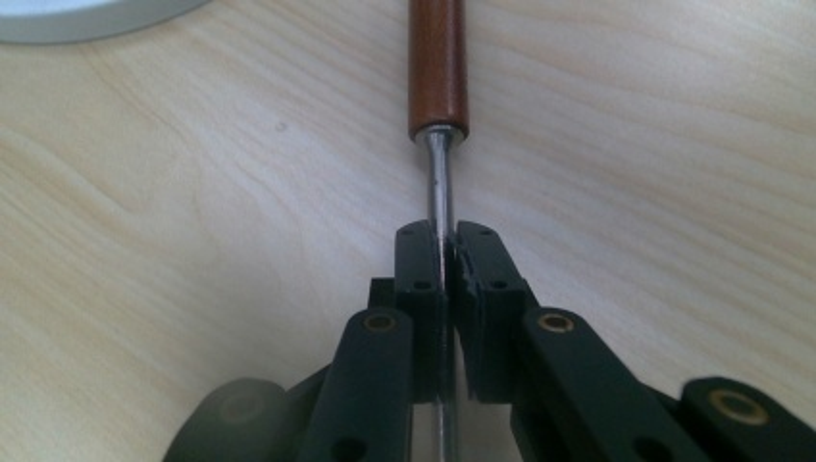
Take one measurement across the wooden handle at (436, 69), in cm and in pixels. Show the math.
True size ≈ 1.3 cm
Endpoints: (410, 69), (464, 69)
Size in the image = 464 - 410 = 54 px
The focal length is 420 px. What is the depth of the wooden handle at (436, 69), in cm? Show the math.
Distance from the camera = focal length × true size / size in the image = 420 × 1.3 / 54 = 10.1 cm
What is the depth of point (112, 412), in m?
0.113
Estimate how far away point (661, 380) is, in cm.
10.9
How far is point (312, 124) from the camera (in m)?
0.131
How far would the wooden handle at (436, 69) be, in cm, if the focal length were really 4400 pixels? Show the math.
Distance from the camera = focal length × true size / size in the image = 4400 × 1.3 / 54 = 105.9 cm
